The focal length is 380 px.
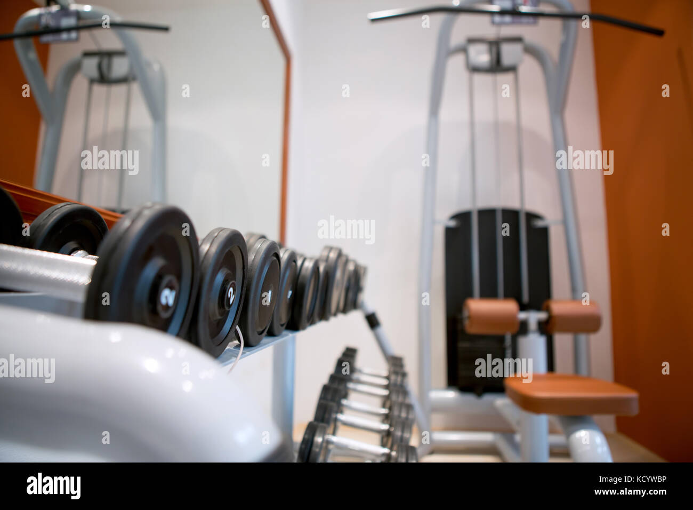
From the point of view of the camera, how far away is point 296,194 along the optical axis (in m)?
2.47

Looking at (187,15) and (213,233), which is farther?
(187,15)

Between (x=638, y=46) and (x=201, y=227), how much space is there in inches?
102

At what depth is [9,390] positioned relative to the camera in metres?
0.23

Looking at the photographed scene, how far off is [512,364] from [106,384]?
2.14 metres

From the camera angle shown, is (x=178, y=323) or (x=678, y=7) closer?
(x=178, y=323)

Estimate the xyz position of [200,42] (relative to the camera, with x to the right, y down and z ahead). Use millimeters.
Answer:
(-509, -738, 1317)

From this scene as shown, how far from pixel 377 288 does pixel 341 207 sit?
605mm

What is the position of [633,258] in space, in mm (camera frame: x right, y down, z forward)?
(1663, 20, 2197)

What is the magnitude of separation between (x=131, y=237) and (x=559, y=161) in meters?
2.19

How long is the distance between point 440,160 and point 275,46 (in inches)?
49.7

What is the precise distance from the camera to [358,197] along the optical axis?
8.56 feet

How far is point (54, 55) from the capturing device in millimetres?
725

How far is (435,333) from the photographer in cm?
243

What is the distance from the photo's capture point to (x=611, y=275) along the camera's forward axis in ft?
7.93

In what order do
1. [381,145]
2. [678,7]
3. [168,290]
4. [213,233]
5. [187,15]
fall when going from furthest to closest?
[381,145] > [678,7] > [187,15] > [213,233] > [168,290]

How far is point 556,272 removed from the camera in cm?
246

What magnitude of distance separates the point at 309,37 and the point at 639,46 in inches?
80.8

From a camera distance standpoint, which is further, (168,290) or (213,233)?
(213,233)

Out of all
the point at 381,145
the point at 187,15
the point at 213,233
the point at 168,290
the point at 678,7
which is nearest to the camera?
the point at 168,290

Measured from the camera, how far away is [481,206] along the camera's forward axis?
2.51 metres

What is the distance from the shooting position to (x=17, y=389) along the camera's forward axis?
23 cm

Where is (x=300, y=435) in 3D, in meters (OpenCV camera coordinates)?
(-0.26, 1.03, 2.17)
